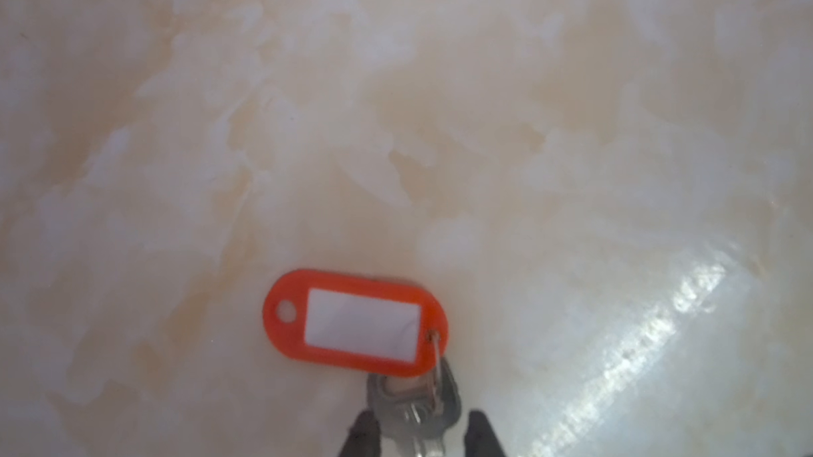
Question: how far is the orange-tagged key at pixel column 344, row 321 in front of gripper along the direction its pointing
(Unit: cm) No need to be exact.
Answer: approx. 3 cm

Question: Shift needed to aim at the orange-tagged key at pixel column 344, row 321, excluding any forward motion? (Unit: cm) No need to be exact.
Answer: left 2 cm, up 0 cm

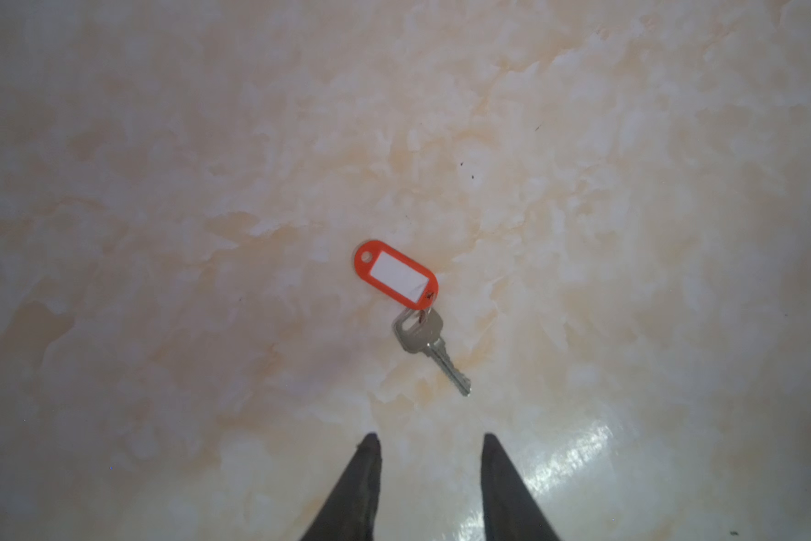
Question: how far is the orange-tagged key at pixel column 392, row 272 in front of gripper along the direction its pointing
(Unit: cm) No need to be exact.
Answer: approx. 9 cm

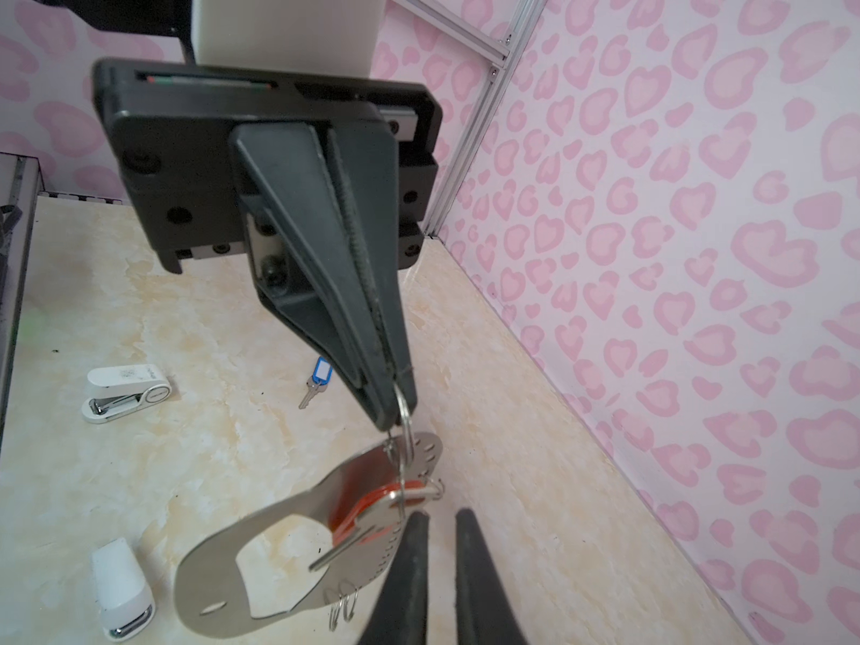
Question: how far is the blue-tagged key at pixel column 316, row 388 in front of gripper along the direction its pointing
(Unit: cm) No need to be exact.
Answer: approx. 32 cm

